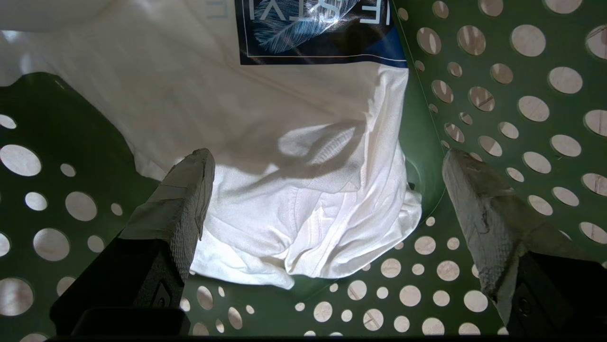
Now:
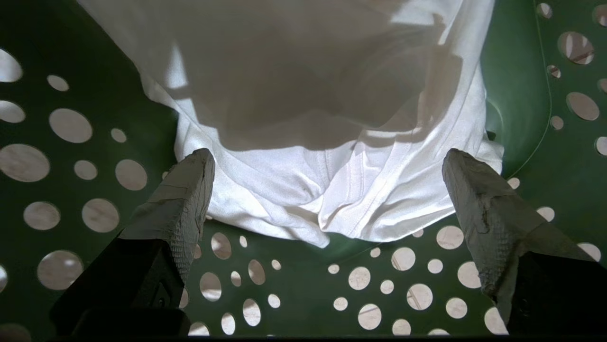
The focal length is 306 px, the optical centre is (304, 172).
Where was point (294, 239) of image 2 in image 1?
[265, 284]
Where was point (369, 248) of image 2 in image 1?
[328, 285]
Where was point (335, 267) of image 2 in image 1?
[301, 304]
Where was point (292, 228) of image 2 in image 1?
[265, 274]
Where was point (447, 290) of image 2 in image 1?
[393, 311]
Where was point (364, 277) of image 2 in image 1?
[328, 310]
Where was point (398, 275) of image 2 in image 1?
[354, 304]
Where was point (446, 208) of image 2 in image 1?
[385, 245]
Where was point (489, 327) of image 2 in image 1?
[425, 336]
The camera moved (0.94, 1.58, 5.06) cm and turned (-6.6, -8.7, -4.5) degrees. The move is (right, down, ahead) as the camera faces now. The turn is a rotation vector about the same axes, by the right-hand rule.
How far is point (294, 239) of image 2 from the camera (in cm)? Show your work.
Same point in image 1: (265, 284)
Lens distortion: small
Corrected for the turn = (265, 284) rotated by (6.6, 8.7, 4.5) degrees = (305, 243)
Parallax in x = 305 - 294 = 11 px
Pixels from centre = 305 - 304 = 1 px
Depth = (focal length × move right - pixels from centre × move ahead) / parallax = (306 × 0.94 - 1 × 5.06) / 11 = (287.64 - 5.06) / 11 = 282.58 / 11 = 25.7 cm
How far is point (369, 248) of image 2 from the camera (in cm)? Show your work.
Same point in image 1: (328, 285)
Lens distortion: small
Corrected for the turn = (328, 285) rotated by (6.6, 8.7, 4.5) degrees = (366, 252)
Parallax in y = 252 - 248 = 4 px, too small to triangulate
Depth by eye ≈ 24.6 cm
